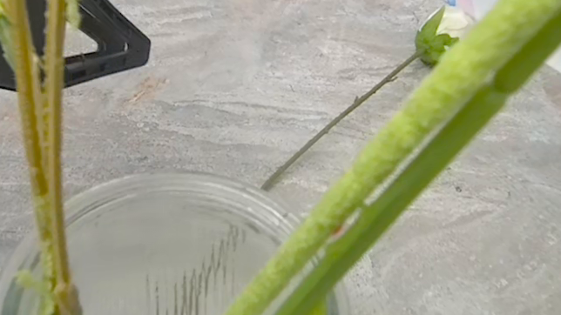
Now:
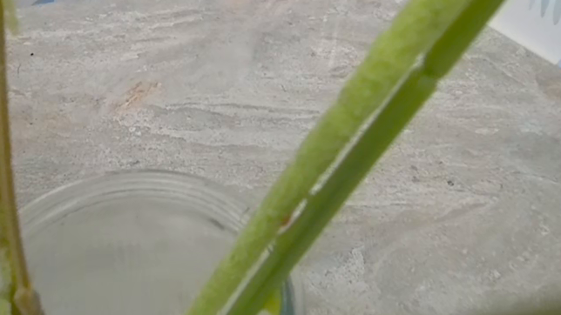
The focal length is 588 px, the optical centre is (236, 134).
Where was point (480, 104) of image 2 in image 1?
hidden
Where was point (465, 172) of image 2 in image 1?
[473, 179]
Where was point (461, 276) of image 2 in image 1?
[468, 283]
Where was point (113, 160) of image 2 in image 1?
[121, 155]
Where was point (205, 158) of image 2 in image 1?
[213, 156]
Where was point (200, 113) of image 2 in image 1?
[209, 111]
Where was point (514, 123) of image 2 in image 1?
[522, 131]
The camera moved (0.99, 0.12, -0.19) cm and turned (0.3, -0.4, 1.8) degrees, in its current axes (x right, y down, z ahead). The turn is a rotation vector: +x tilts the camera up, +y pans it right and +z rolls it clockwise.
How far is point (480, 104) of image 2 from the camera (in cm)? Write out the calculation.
Match in image 1: hidden, so can't triangulate
Depth ≈ 53.2 cm
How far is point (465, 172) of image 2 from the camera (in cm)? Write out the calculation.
Match in image 1: (473, 179)
Lens distortion: small
With the camera's turn undone = (473, 179) rotated by (-0.3, 0.4, -1.8) degrees = (479, 175)
Parallax in x = 479 - 465 = 14 px
Pixels from centre = 479 - 236 = 243 px
Depth = (focal length · move right - pixels from centre · move ahead) / parallax = (588 · 0.99 - 243 · (-0.19)) / 14 = (582.12 - (-46.17)) / 14 = 628.29 / 14 = 44.9 cm
